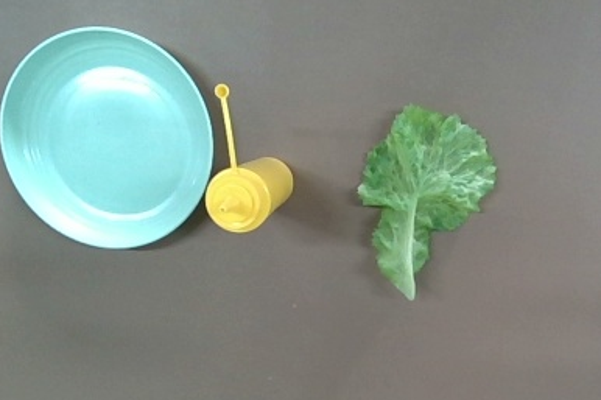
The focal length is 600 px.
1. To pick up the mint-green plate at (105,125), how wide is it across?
0.194 meters.
